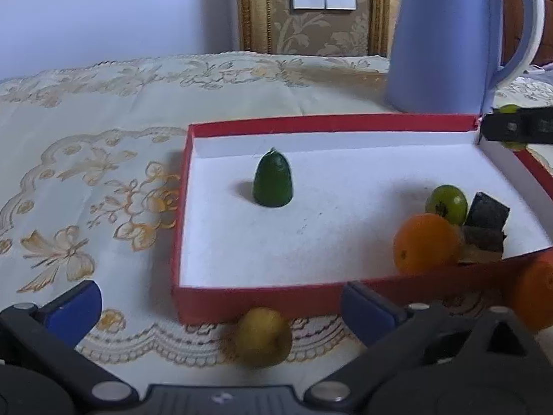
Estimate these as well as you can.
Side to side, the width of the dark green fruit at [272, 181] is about 1.1 inches.
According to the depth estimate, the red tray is 7.2 inches from the camera.
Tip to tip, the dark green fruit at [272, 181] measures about 1.7 inches.
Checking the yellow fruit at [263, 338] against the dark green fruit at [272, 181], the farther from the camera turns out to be the dark green fruit.
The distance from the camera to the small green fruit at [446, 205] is 8.9 inches.
